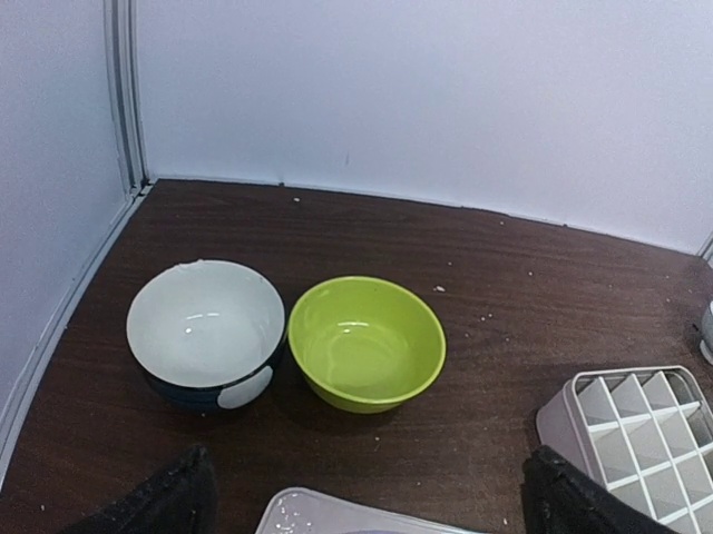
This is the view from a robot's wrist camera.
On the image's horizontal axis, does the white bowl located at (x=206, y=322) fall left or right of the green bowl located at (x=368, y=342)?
left
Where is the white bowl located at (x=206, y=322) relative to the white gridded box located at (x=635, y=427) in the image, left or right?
left
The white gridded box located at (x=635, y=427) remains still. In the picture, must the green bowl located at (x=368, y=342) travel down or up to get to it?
down
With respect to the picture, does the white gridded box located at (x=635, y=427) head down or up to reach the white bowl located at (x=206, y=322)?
up
